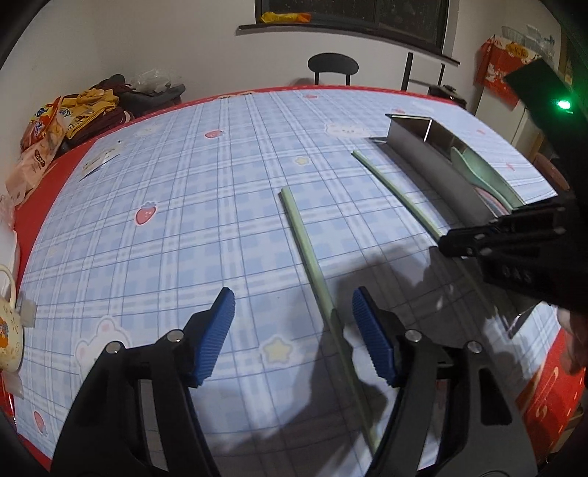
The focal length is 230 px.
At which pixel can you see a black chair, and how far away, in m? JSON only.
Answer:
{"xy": [333, 66], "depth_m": 0.853}

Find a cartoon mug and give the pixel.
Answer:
(7, 330)

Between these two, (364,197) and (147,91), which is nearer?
(364,197)

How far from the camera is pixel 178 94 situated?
753 mm

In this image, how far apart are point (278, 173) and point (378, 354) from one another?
0.191m

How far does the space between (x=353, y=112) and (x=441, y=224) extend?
0.858 ft

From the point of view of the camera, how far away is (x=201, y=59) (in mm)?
799

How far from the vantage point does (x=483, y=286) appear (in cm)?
14.1

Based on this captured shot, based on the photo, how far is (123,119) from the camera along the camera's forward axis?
1.682 feet

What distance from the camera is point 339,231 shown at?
177 millimetres

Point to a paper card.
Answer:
(99, 161)

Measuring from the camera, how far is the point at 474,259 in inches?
6.21

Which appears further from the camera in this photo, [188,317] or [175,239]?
[175,239]

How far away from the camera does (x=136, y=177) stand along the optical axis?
231 millimetres

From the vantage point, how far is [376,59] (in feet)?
3.259

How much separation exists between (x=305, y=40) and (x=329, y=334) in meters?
1.302

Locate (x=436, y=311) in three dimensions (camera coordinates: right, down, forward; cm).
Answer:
(10.2, 5.4, 13.2)

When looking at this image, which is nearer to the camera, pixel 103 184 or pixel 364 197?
pixel 364 197

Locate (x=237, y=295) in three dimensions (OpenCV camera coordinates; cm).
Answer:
(-3.7, 3.9, 14.3)

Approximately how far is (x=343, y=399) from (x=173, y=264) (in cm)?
14.9
